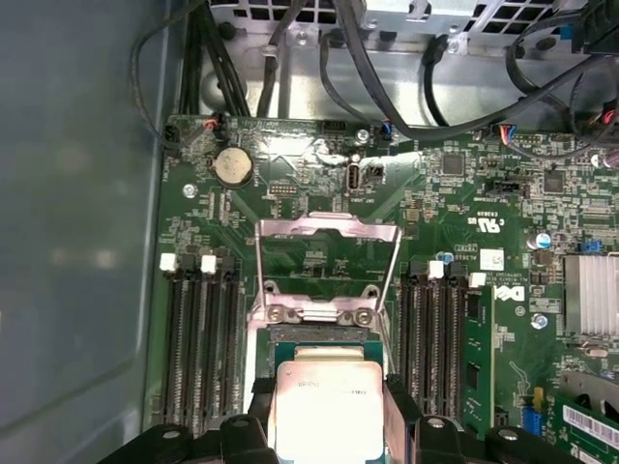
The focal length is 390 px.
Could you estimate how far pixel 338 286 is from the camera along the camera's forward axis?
209 mm

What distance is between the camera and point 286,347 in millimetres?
157

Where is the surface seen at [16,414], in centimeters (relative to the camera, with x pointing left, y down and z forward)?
(8.7, 5.3, 11.4)

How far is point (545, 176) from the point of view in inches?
8.51

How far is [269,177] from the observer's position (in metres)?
0.21

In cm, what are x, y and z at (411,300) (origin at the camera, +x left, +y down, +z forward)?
(-5.5, 3.4, 20.4)

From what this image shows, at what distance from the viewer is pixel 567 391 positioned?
180 millimetres

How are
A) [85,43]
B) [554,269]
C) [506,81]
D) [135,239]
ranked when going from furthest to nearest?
[506,81] → [554,269] → [135,239] → [85,43]

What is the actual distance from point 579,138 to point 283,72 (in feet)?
0.56

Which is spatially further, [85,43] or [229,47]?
[229,47]

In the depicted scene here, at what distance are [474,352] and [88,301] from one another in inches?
6.94

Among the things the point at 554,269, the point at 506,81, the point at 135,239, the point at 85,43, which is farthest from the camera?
the point at 506,81

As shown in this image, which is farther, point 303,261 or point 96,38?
point 303,261

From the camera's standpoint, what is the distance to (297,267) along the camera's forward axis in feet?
0.69

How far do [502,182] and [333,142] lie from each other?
0.308 ft

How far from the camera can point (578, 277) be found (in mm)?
203

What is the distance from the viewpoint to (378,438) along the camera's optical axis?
0.492 ft

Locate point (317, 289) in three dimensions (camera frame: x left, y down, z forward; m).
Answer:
(-0.006, 0.029, 0.208)

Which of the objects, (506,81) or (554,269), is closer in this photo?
(554,269)

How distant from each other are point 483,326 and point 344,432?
85mm

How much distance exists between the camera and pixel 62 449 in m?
0.14

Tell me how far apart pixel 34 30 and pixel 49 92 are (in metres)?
0.02

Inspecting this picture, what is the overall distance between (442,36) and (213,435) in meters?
0.24
